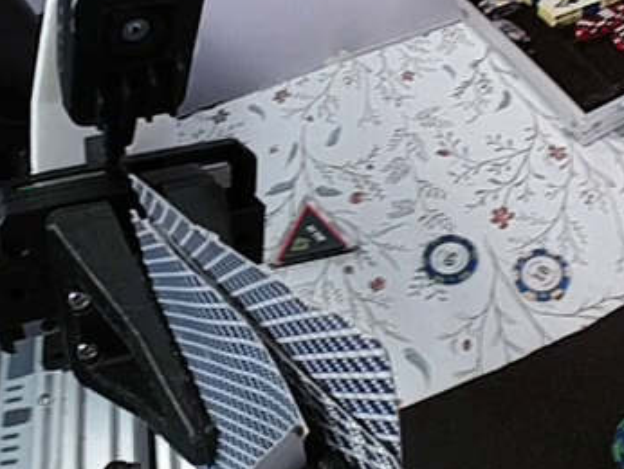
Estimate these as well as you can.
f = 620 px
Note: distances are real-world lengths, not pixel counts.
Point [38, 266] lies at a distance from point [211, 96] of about 51.3 centimeters.
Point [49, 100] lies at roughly 17.5 centimeters from the camera.
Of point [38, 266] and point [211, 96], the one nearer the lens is point [38, 266].
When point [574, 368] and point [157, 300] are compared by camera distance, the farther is point [574, 368].
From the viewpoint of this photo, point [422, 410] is 37.2 centimeters away.
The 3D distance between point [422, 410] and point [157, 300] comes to 25.9 centimeters.
